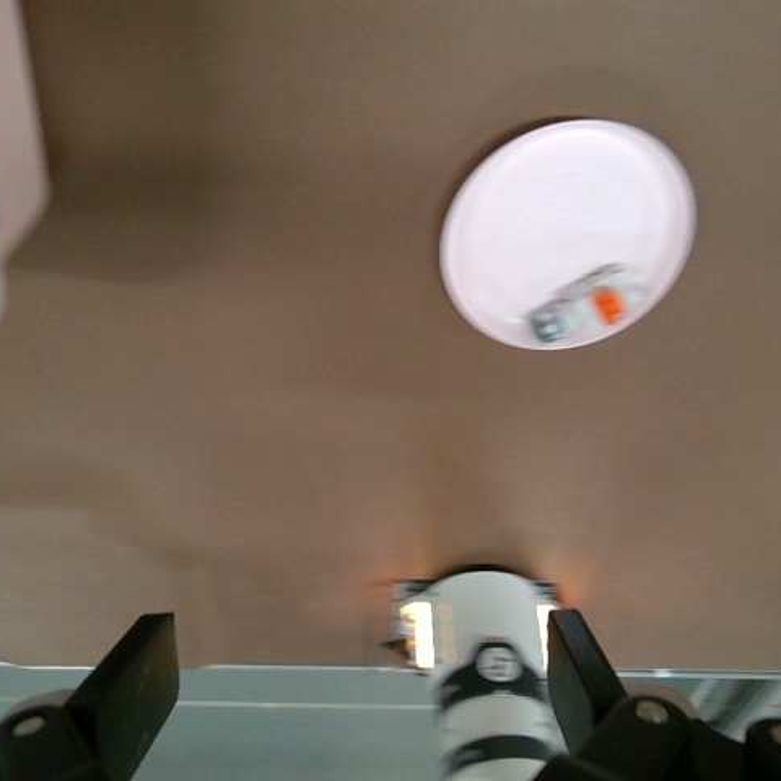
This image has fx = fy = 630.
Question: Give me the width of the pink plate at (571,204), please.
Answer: 19.6 cm

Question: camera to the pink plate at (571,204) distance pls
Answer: 47.0 cm

